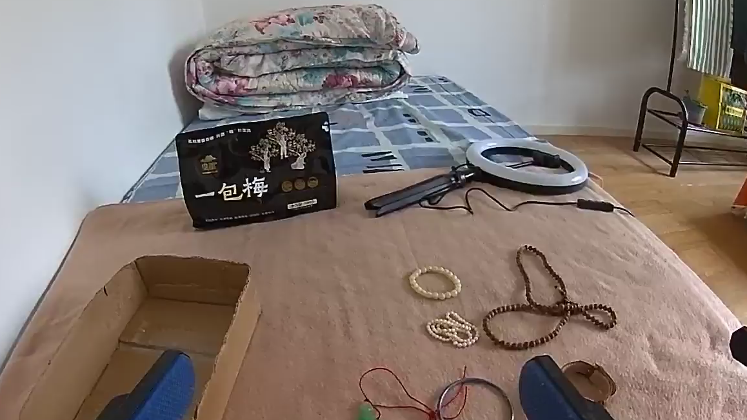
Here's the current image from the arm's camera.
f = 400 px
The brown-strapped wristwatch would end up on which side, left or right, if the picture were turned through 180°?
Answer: Left
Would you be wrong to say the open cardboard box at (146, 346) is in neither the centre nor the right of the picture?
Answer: No
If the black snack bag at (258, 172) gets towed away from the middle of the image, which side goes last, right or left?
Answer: Right
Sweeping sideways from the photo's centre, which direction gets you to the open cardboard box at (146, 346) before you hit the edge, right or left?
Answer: Left
